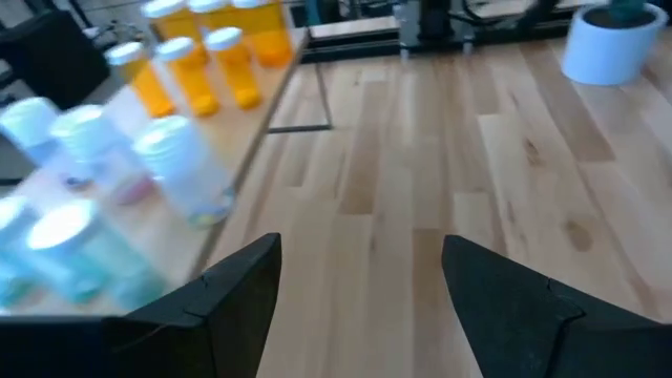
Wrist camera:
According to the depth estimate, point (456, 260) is 4 in from the camera.
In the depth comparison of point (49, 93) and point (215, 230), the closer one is point (215, 230).
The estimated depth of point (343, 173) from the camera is 17 in.
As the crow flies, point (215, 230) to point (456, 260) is 6 in.
